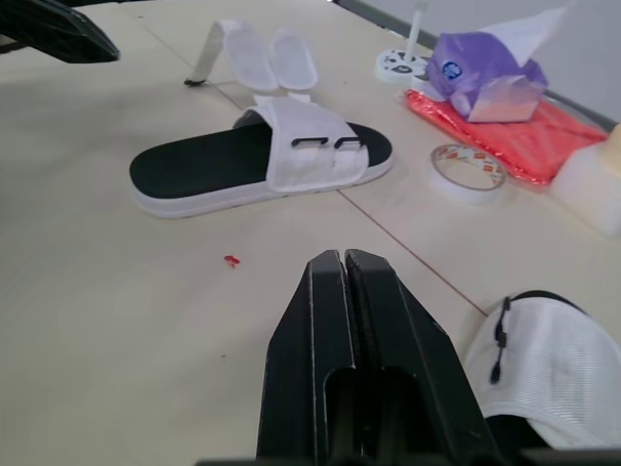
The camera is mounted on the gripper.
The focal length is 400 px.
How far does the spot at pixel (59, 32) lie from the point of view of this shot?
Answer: 10.2 inches
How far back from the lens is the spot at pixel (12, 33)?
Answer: 10.2 inches
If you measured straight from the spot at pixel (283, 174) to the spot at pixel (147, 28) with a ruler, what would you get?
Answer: 17.4 inches
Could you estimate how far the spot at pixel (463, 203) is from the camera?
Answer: 16.4 inches
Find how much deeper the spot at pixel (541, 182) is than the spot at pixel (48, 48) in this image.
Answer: 6.6 inches
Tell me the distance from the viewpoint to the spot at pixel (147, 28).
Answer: 24.3 inches
